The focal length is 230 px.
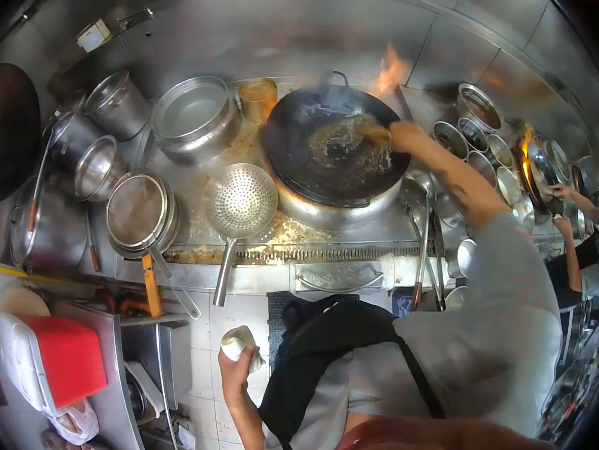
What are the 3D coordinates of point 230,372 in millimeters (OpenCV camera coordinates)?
(-132, 290, 372)

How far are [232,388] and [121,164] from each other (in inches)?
36.89

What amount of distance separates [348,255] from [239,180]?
0.439m

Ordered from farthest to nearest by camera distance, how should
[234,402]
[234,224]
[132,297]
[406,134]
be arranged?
1. [132,297]
2. [234,224]
3. [406,134]
4. [234,402]

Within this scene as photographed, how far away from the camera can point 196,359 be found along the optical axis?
1233 mm

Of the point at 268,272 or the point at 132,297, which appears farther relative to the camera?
the point at 132,297

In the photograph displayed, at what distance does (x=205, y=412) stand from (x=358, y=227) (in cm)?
154.2

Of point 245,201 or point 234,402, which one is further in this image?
point 245,201

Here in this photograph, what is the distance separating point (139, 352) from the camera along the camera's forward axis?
0.908 m

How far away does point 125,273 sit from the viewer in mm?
679

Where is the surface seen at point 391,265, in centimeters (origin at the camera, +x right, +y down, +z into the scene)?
(28.0, 12.1, 65.5)

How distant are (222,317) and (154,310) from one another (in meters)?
0.945

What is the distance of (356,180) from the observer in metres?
0.669

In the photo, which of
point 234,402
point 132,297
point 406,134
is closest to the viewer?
point 234,402

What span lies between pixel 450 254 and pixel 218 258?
83.1 centimetres

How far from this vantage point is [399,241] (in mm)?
777

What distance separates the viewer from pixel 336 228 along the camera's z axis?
0.786m

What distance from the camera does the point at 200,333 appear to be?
128.2 cm

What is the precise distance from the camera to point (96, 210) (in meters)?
0.692

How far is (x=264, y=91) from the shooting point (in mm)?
789

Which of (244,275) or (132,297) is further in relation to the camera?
(132,297)

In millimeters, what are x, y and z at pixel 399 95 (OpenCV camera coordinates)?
(499, -632, 925)

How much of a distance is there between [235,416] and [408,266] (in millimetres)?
632
